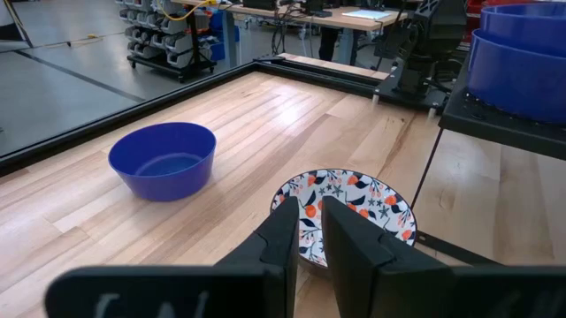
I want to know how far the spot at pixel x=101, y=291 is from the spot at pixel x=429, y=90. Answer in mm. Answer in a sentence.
The straight-line distance between the spot at pixel x=101, y=291 and the spot at pixel x=429, y=90 is 613 mm.
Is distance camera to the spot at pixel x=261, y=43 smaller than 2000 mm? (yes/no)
No.
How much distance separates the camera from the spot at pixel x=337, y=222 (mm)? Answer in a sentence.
Along the camera's viewing axis, the spot at pixel x=337, y=222 is 82 mm out.
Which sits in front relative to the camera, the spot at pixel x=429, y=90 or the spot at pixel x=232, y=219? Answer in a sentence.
Between the spot at pixel x=429, y=90 and the spot at pixel x=232, y=219, the lens is nearest to the spot at pixel x=232, y=219.
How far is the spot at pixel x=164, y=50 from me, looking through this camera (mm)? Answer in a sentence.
Measured from the camera, the spot at pixel x=164, y=50 is 3104 mm away.
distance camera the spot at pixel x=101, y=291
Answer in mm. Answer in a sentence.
The camera sees the spot at pixel x=101, y=291 at a depth of 35 mm.
